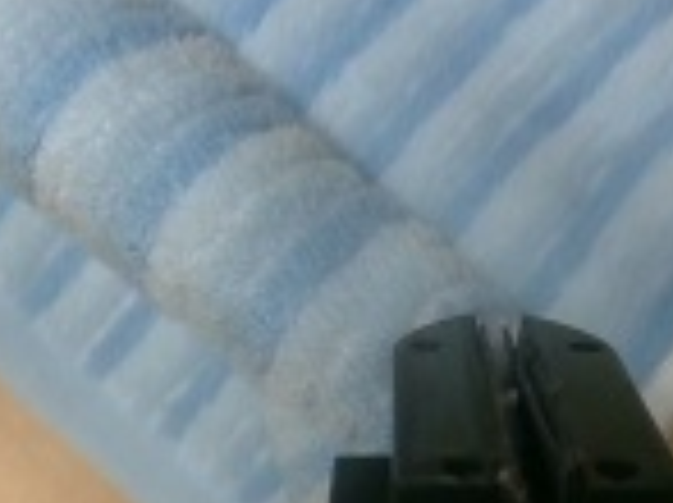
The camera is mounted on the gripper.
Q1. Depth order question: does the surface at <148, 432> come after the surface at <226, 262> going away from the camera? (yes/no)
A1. yes

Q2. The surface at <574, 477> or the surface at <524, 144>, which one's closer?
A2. surface at <574, 477>

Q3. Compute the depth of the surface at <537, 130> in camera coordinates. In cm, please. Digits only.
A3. 19

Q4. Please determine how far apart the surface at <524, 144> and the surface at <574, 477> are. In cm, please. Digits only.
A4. 12

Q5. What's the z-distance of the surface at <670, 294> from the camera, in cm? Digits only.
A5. 17

